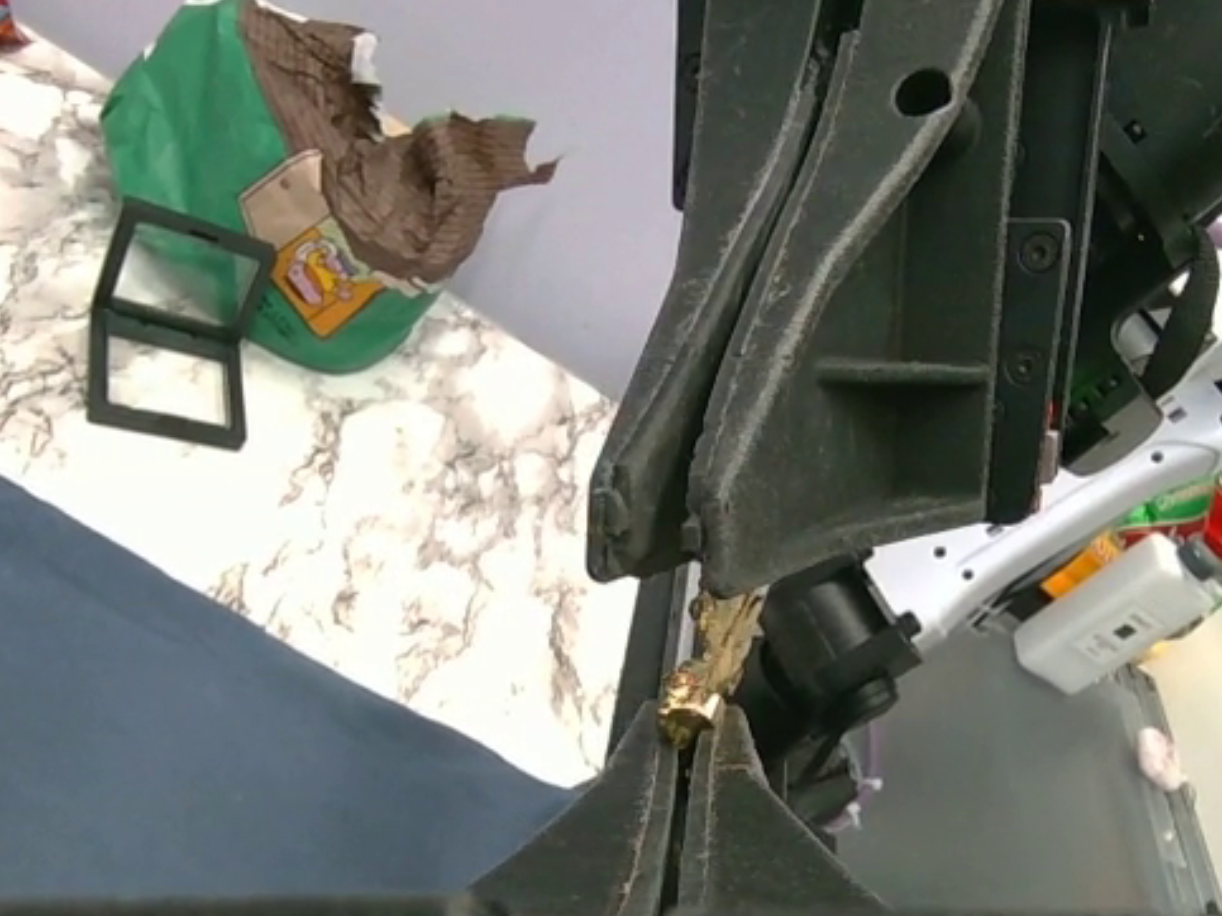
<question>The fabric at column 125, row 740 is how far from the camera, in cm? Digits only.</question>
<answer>39.0</answer>
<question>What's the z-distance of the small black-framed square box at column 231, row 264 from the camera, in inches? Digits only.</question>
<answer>20.2</answer>
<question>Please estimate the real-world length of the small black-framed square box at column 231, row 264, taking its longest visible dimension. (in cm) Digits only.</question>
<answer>10.6</answer>
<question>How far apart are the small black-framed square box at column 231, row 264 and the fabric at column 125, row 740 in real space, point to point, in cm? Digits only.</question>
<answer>26.2</answer>
